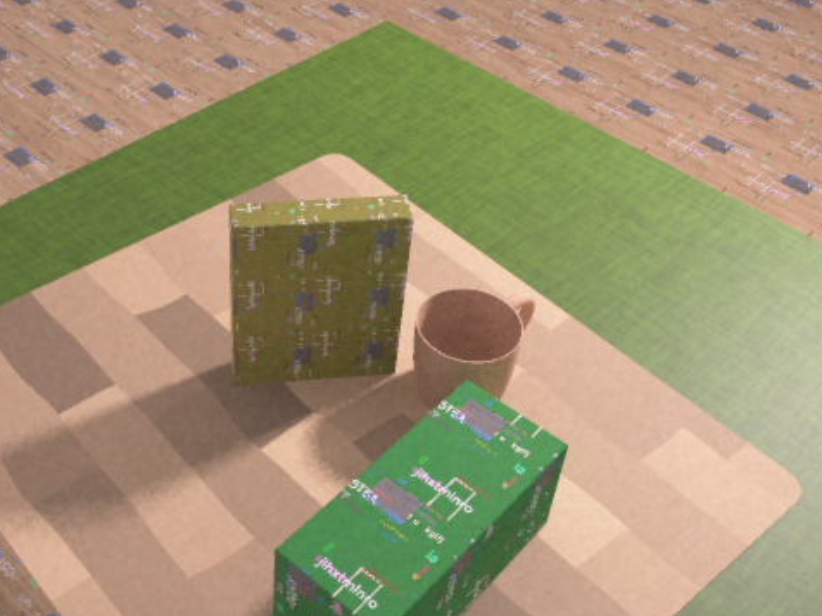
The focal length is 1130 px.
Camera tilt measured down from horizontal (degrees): 43 deg
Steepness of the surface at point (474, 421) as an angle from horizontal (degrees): 0 deg
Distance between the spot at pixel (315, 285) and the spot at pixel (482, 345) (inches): 6 in
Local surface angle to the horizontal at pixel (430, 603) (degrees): 90 deg
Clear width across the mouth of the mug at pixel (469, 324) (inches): 3 in
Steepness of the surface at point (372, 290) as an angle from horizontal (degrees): 90 deg
